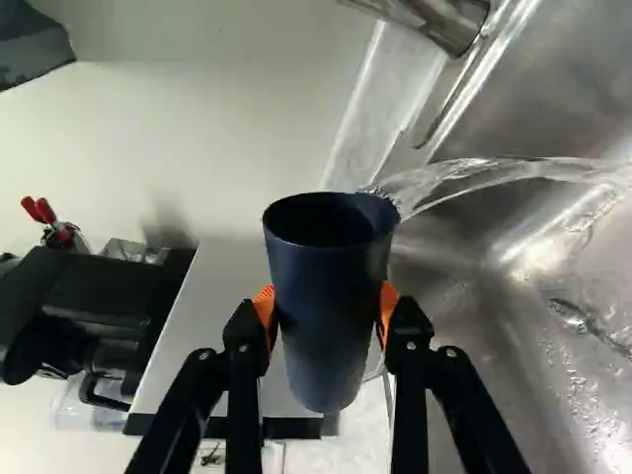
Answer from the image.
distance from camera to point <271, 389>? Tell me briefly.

About 40.0 cm from the camera.

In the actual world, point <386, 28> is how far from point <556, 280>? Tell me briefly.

roughly 40.2 cm

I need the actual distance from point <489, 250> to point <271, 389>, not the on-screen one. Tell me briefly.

Roughly 42.9 cm.

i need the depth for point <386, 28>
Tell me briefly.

Point <386, 28> sits about 30.6 cm away.

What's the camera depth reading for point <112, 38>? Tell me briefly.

32.9 cm or so.

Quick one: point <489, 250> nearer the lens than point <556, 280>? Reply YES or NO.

NO

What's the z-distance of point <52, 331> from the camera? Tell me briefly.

That's 42.9 cm.

